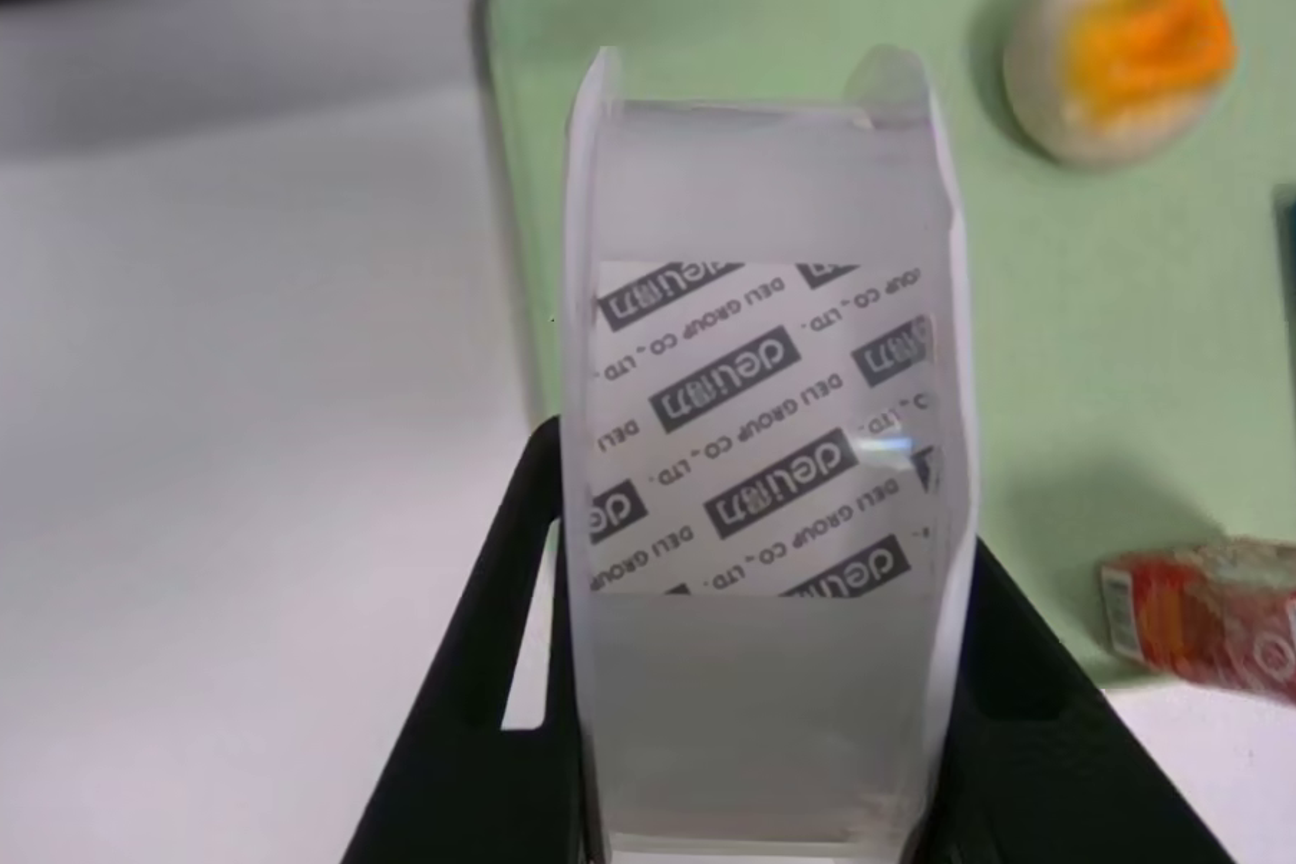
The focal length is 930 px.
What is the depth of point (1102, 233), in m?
0.30
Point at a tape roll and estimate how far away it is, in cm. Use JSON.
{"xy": [768, 428], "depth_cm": 8.1}
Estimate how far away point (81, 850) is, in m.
0.31
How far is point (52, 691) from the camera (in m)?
0.30
